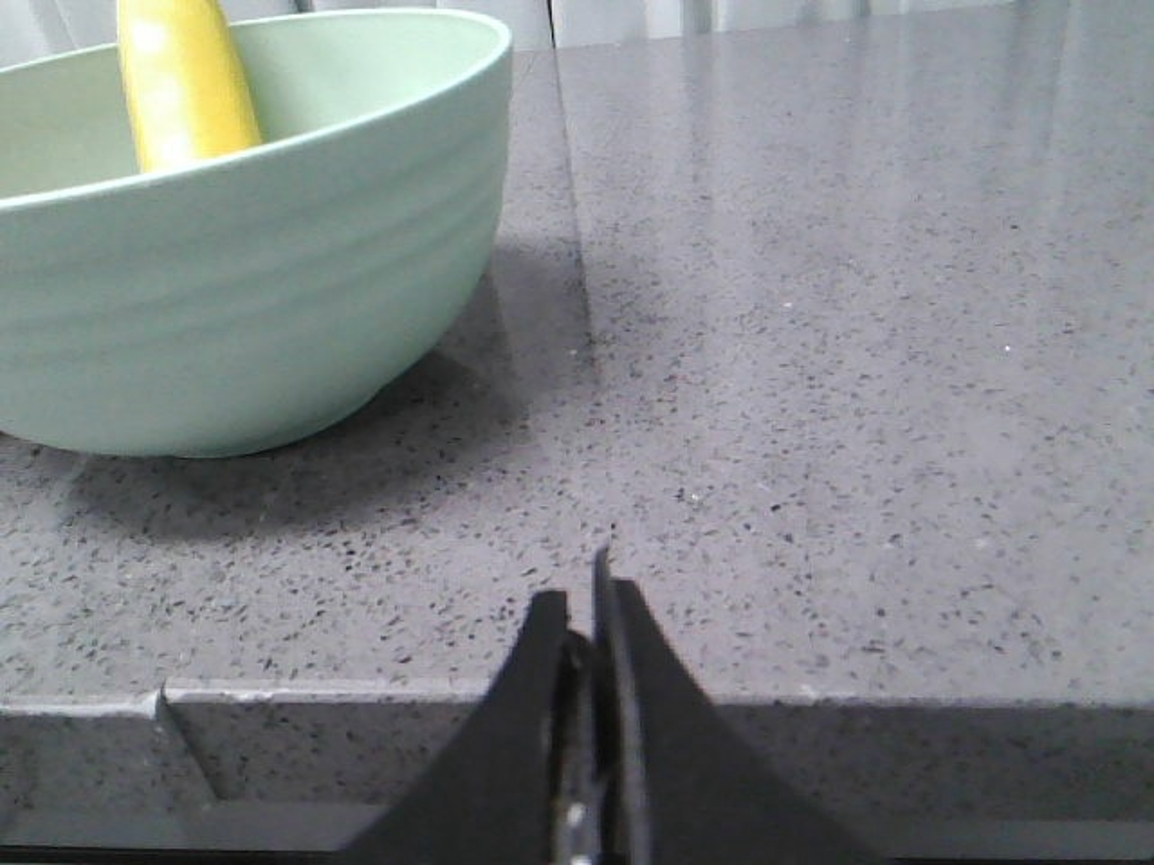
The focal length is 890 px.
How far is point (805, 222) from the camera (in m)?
0.364
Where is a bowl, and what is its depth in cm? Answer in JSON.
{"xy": [237, 271], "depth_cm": 18.4}
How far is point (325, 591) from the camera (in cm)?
21.1
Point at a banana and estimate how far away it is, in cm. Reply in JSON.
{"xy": [183, 81], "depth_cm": 28.7}
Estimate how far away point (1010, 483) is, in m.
0.217
